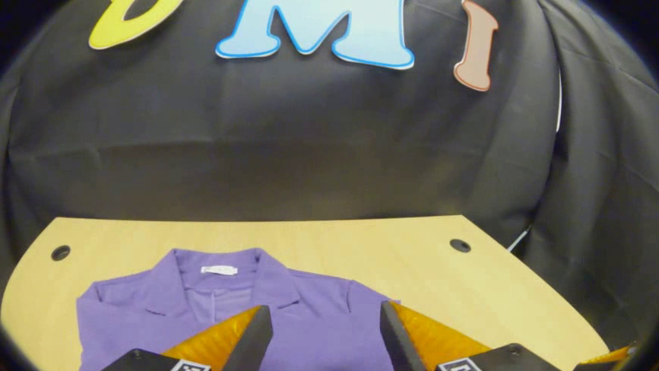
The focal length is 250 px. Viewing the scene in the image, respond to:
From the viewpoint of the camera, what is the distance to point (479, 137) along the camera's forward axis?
55.0 cm

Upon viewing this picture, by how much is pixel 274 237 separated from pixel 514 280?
523 millimetres

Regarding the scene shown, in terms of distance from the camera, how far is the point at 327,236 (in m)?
0.48

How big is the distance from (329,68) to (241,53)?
0.559ft

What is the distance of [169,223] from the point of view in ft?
1.44

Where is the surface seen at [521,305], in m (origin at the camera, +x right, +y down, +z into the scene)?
(0.364, 0.241, 0.292)

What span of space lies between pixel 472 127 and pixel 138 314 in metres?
0.81

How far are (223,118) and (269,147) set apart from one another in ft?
0.37

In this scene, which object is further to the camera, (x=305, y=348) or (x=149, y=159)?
(x=149, y=159)

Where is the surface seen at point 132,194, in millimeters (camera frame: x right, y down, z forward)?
(-451, 10, 424)

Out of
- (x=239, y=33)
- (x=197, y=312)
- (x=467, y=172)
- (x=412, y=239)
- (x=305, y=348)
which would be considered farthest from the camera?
(x=467, y=172)

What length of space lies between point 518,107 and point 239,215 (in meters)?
0.84

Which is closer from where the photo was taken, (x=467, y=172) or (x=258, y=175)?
(x=258, y=175)

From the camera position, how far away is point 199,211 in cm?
47.8

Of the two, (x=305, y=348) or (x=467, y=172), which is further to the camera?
(x=467, y=172)

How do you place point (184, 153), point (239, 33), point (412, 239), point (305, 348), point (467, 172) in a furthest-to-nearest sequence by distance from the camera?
point (467, 172) > point (412, 239) > point (184, 153) > point (239, 33) > point (305, 348)

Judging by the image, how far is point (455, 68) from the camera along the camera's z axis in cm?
45.1

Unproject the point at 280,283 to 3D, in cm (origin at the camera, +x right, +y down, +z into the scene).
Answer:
(-7.2, 16.0, 31.9)

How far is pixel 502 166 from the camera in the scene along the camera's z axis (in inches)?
23.22

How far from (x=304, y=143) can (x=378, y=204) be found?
24.4 cm

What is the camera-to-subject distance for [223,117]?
16.36 inches

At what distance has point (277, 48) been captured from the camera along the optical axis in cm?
38.0

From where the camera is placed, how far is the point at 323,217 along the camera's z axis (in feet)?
1.81
